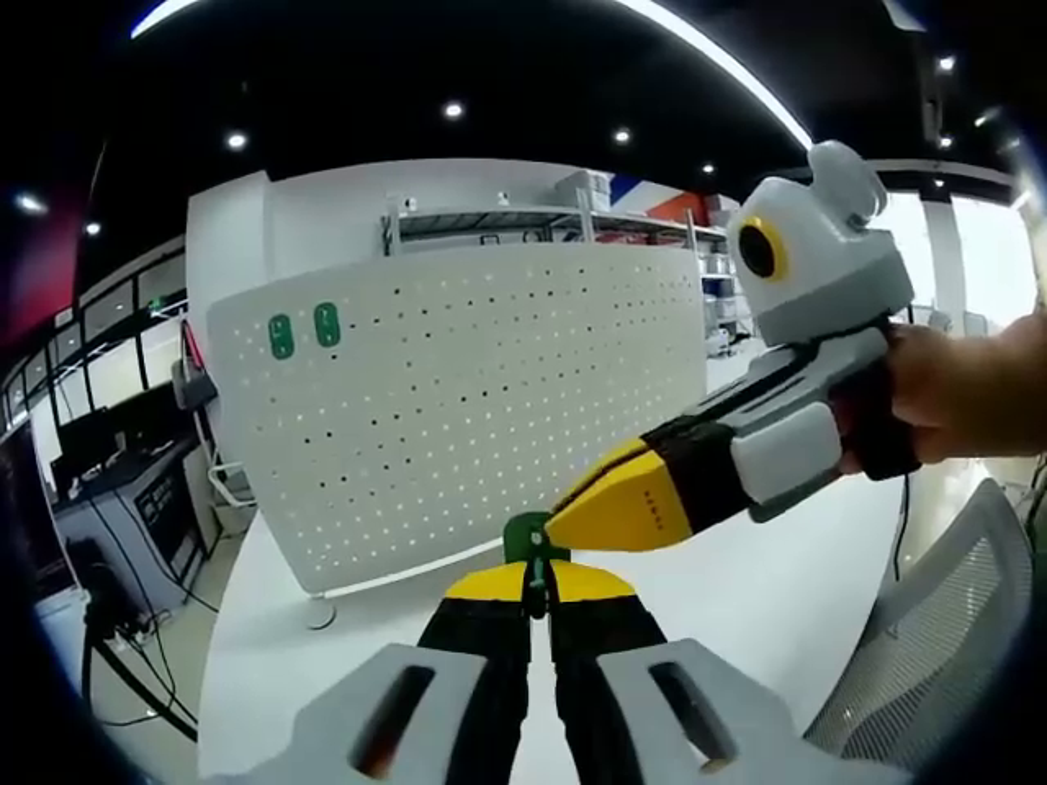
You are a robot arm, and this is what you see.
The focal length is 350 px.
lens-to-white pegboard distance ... 0.34 metres
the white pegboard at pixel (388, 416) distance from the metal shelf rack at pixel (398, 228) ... 1.96 metres
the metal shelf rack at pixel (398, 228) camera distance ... 1.83 metres
